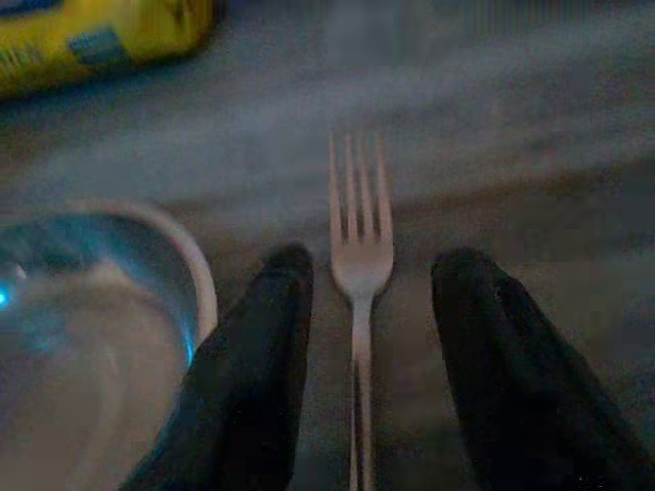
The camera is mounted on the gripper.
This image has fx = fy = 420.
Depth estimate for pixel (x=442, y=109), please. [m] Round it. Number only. 0.20
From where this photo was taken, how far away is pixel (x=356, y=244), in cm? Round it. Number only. 15
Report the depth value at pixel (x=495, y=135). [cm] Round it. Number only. 18
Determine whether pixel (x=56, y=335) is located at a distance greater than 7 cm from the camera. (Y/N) Y.
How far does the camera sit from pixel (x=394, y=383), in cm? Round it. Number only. 12
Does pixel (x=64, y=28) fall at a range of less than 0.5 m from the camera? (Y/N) Y.
